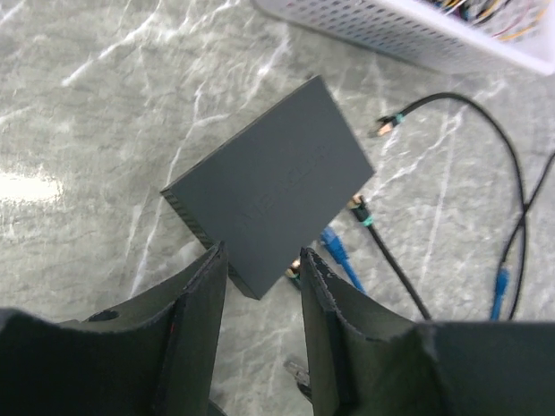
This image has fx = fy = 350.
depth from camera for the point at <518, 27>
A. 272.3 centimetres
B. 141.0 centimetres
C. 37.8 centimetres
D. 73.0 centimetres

C

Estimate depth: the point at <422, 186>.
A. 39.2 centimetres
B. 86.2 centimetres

A

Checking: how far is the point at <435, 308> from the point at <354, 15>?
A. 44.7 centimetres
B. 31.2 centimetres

B

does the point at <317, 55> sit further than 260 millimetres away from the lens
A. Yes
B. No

A

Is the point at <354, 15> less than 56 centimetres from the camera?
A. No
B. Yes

B

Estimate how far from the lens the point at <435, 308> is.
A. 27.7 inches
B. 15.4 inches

B

